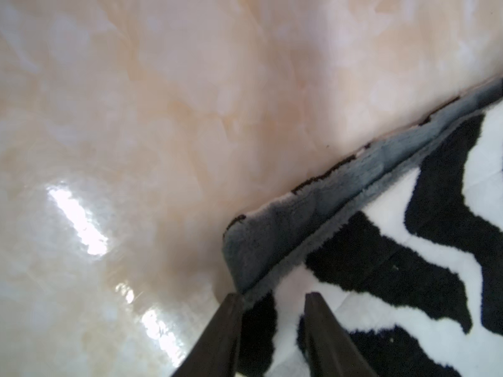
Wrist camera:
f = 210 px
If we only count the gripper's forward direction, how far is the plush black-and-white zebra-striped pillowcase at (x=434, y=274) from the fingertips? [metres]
0.044 m

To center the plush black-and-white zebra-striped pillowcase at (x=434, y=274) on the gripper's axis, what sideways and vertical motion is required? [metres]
right 0.115 m, down 0.031 m

